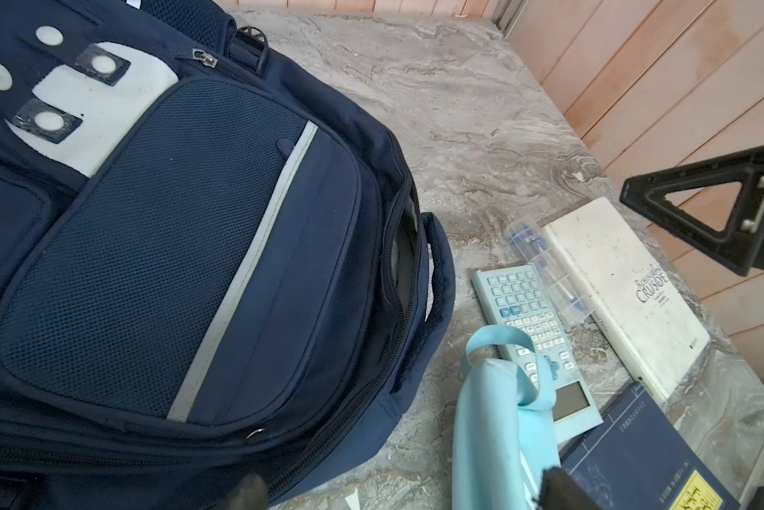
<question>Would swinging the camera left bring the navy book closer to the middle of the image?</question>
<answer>No.</answer>
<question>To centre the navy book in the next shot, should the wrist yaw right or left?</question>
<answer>Right.</answer>
